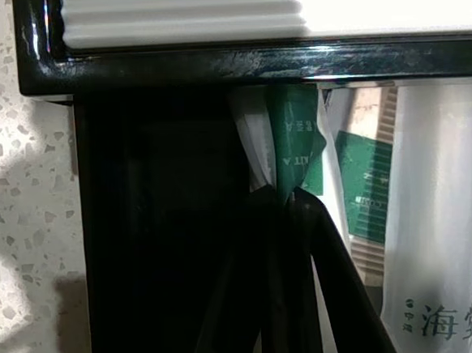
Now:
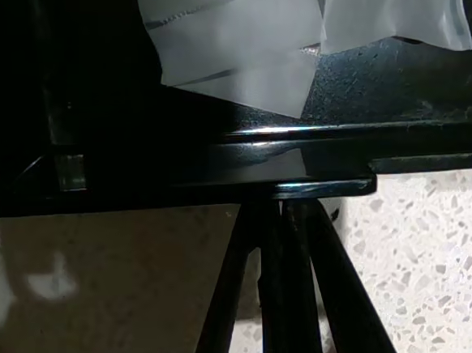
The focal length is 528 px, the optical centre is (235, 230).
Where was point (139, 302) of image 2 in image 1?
out of view
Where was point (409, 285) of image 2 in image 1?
out of view
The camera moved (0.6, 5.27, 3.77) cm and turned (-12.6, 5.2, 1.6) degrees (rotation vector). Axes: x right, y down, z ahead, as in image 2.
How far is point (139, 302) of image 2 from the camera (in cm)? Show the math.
In image 1: out of view, so can't triangulate
Estimated depth ~ 17.6 cm
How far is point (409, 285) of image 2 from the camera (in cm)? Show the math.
In image 1: out of view, so can't triangulate
Estimated depth ~ 18.3 cm
